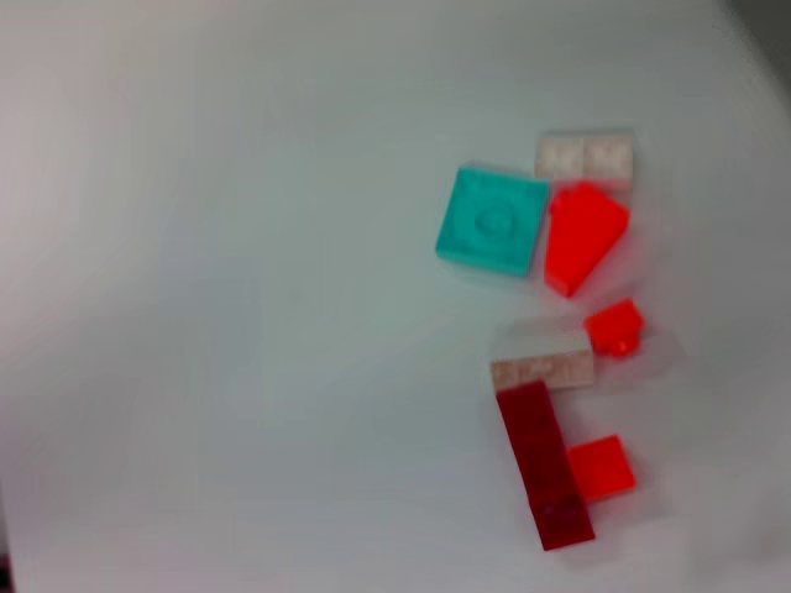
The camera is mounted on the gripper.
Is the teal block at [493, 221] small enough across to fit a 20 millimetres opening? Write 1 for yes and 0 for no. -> 0
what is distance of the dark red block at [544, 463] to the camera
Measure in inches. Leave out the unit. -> 8.7
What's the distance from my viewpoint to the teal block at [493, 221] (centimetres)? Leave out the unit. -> 24.7
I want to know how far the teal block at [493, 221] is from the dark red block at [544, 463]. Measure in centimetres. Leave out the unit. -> 8.0
